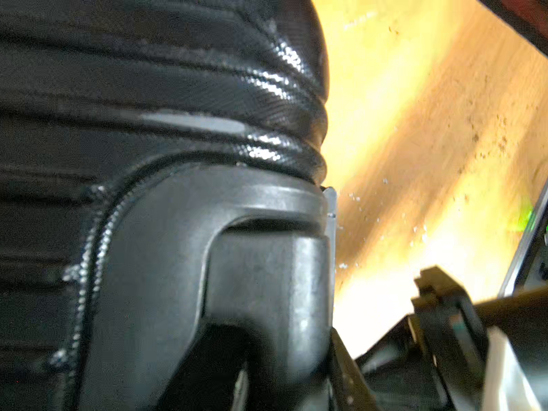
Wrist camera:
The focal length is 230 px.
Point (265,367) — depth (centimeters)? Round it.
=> about 7 cm
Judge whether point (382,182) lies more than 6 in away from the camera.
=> yes
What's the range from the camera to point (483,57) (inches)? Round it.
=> about 14 in
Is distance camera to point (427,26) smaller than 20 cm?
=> no
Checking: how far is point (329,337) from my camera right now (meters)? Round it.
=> about 0.07 m
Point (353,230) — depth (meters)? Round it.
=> about 0.29 m
